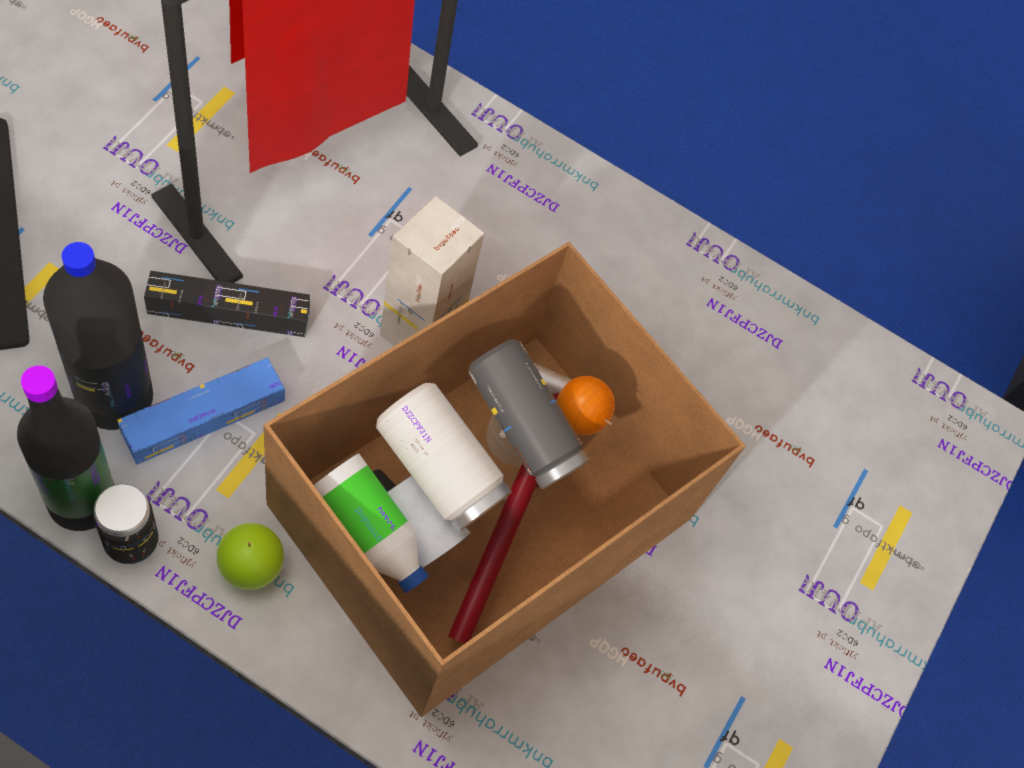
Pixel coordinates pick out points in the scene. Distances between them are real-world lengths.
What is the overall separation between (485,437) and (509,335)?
0.126 meters

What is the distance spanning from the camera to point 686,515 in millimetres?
1548

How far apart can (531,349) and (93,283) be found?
56.6 centimetres

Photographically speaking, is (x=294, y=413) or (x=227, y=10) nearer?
(x=294, y=413)

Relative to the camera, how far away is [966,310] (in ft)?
9.290

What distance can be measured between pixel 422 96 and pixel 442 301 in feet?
1.387

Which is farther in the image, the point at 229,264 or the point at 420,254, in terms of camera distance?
the point at 229,264

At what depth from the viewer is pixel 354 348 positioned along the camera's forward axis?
1.638 m

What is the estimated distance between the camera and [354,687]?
4.775 feet

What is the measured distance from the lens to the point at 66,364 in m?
1.424

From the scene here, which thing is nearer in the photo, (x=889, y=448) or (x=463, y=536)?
(x=463, y=536)

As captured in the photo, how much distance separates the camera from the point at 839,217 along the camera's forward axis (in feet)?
9.485

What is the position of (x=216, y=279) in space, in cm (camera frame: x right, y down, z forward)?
(-36.2, -12.8, 164.3)

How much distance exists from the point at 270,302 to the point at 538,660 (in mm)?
526

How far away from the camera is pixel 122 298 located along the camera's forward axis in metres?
1.348

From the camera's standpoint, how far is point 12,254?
1612 millimetres

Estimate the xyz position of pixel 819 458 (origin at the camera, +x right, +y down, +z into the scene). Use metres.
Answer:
(0.383, 0.093, 1.667)
